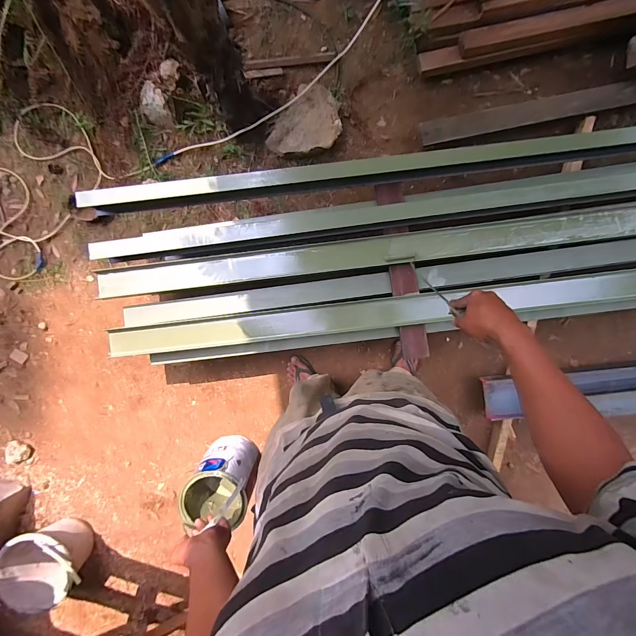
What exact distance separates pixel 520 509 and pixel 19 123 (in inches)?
82.73

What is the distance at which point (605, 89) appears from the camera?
1.17 m

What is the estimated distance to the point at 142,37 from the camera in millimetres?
1220

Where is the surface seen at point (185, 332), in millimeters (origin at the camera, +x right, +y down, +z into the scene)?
(-454, 49, 1132)

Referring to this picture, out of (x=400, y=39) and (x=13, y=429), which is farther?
(x=13, y=429)

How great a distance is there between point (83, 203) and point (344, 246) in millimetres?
873

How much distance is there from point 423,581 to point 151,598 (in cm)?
180.6

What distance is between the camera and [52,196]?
57.86 inches

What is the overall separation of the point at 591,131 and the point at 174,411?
2.05 m

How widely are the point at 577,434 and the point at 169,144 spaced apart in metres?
1.64

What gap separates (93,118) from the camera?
1.38 metres

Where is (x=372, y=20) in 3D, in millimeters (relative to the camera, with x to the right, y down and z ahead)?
(222, -1217, 1298)

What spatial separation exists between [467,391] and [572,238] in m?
0.68

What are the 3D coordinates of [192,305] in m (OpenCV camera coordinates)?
(-0.447, -0.045, 1.175)

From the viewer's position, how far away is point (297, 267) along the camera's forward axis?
3.826 ft

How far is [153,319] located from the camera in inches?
46.52

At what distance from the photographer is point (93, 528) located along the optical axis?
1414 millimetres

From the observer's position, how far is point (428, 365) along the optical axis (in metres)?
1.37

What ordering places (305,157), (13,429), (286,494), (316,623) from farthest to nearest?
(13,429) → (305,157) → (286,494) → (316,623)

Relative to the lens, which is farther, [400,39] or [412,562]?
[400,39]

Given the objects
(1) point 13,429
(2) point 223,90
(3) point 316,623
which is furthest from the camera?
(1) point 13,429

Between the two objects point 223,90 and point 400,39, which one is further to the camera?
point 400,39

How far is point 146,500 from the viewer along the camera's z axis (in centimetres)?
142.6
